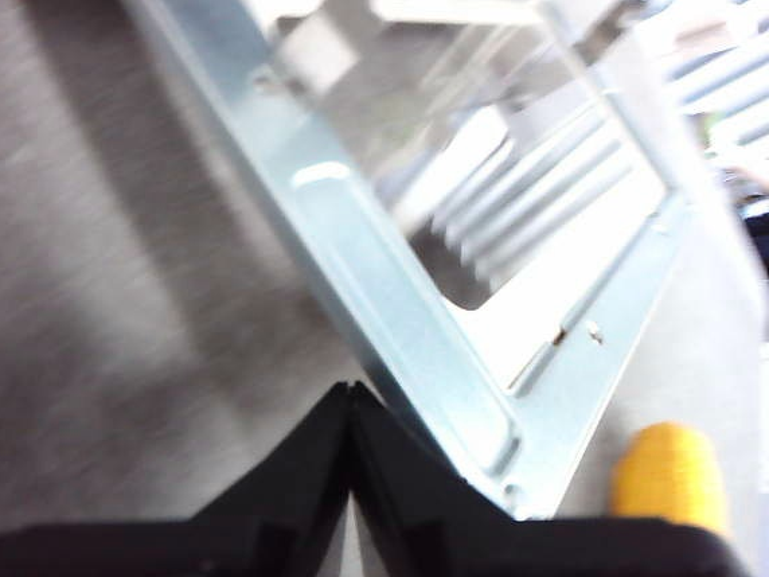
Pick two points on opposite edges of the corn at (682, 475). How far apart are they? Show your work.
True span ≈ 4.5 cm
Edge pixels: (619, 464), (721, 483)
Apparent span = √((721 - 619)² + (483 - 464)²) = 104 px
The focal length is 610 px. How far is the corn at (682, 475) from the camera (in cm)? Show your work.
Distance = focal length · true span / apparent span = 610 · 4.5 / 104 = 26.4 cm
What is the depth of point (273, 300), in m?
0.189
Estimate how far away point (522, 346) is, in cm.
16.3
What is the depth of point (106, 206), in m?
0.159
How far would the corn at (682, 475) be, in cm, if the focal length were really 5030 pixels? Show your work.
Distance = focal length · true span / apparent span = 5030 · 4.5 / 104 = 217.6 cm
